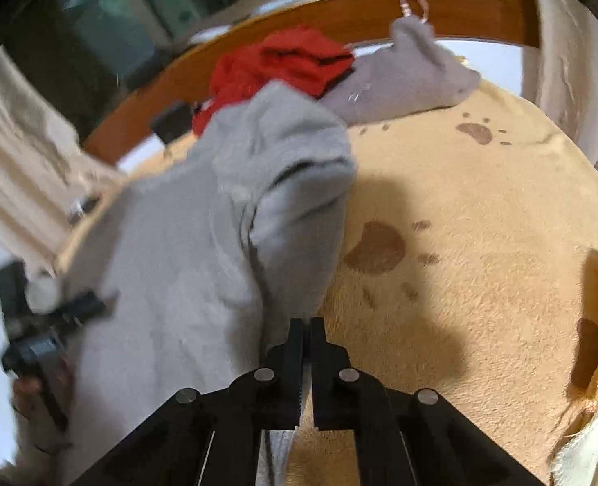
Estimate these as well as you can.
the surface at column 115, row 170 distance from lens (cm) = 54
viewer distance to the surface at column 247, row 258 (cm) = 20
the surface at column 334, row 444 distance from viewpoint (cm) = 12
